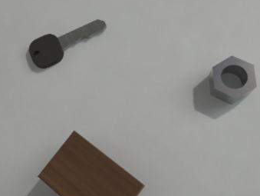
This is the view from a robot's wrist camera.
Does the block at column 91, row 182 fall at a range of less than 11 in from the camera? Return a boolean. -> true
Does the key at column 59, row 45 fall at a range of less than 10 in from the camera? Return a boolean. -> true
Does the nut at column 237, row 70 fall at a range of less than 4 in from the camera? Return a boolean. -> false
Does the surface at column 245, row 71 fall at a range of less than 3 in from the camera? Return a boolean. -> false
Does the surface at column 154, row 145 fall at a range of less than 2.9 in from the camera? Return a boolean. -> false
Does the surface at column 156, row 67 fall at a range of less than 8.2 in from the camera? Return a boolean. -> true
